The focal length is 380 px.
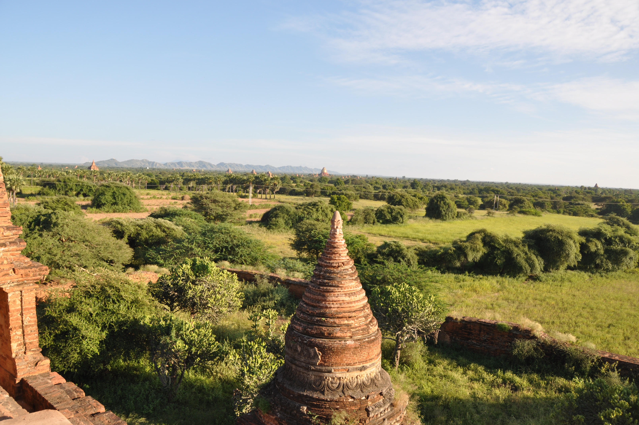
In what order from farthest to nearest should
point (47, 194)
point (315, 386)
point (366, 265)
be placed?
point (47, 194)
point (366, 265)
point (315, 386)

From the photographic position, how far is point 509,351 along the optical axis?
1383 centimetres

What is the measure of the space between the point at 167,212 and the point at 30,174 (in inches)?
2435

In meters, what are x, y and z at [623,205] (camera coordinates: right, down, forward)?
(46.67, -1.05, 58.53)

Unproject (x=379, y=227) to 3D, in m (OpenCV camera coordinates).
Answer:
(6.49, 1.60, 41.19)

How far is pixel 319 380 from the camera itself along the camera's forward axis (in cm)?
681

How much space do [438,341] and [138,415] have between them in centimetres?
1082

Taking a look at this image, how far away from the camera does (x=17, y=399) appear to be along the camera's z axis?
715cm

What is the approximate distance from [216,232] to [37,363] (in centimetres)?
1557

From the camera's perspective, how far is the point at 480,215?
54.9 metres

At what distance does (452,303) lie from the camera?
1844 cm

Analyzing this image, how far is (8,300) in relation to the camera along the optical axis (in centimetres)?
718

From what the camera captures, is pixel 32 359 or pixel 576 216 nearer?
pixel 32 359

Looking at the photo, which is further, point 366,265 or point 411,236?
point 411,236

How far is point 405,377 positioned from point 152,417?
287 inches

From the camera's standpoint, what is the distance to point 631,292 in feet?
72.6

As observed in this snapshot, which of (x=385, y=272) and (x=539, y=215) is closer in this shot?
(x=385, y=272)

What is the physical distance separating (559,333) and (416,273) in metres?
5.57

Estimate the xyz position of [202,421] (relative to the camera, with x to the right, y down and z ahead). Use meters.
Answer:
(-2.78, 4.95, 9.04)

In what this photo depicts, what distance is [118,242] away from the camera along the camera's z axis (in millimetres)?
21609

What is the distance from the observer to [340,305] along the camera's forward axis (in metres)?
7.06

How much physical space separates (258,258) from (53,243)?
10223mm

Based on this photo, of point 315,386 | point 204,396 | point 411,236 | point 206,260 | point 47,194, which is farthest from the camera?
point 47,194
